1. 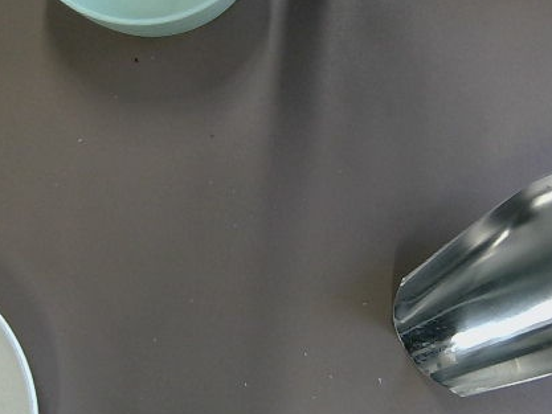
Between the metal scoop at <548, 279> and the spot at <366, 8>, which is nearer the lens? The metal scoop at <548, 279>
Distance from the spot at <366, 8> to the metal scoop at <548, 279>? 18.9 cm
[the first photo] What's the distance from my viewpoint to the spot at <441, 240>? 34.9 cm
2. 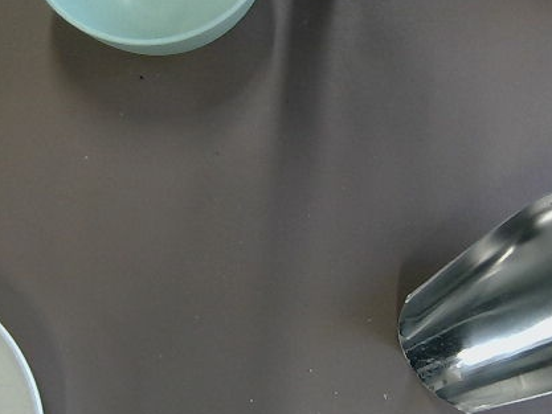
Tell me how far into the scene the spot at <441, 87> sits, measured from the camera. 36.6 cm
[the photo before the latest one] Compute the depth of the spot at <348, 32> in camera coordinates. 37.1 cm
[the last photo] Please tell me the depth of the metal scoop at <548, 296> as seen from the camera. 31.9 cm
